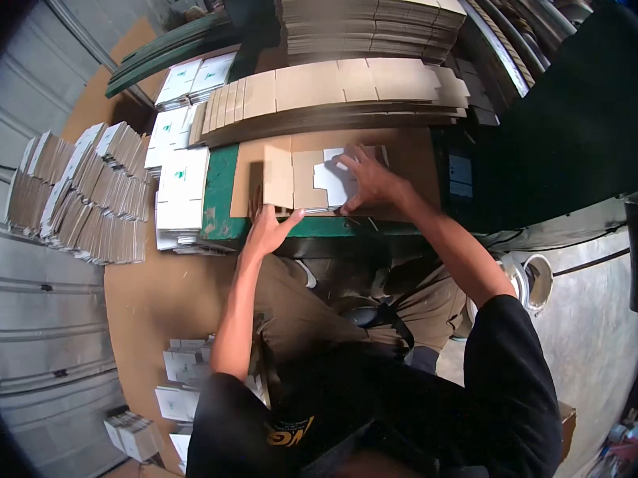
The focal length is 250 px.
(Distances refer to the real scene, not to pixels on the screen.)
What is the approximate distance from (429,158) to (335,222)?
29.3 cm

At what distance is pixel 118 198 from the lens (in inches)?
39.87

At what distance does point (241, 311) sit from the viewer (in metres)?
0.42

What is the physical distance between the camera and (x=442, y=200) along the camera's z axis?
53.8cm

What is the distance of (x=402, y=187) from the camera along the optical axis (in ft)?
1.36

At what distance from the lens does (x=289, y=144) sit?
0.59 meters

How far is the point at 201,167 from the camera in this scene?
574 millimetres

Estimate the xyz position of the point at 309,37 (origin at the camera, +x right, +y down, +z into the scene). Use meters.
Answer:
(-0.033, -0.515, 0.466)

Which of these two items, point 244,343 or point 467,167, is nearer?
point 244,343

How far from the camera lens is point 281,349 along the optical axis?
567 millimetres

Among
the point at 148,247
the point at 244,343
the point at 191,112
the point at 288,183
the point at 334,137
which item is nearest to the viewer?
the point at 244,343

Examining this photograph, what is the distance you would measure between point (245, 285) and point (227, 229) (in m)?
0.19

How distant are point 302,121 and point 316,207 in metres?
0.21

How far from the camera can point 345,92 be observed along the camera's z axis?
1.502ft

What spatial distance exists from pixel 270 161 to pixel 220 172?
19.2 centimetres

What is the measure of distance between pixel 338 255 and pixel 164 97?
102.4 centimetres

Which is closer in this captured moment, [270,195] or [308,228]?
[270,195]

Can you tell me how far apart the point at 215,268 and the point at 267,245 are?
2.721ft

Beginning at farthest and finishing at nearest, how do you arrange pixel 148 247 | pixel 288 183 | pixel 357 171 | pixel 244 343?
1. pixel 148 247
2. pixel 288 183
3. pixel 357 171
4. pixel 244 343

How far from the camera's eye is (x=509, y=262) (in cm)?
81.2

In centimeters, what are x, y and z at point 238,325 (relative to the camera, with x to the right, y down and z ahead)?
(-14.7, 15.8, 40.9)

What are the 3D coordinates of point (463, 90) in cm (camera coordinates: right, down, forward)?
(37.1, -39.1, 46.7)
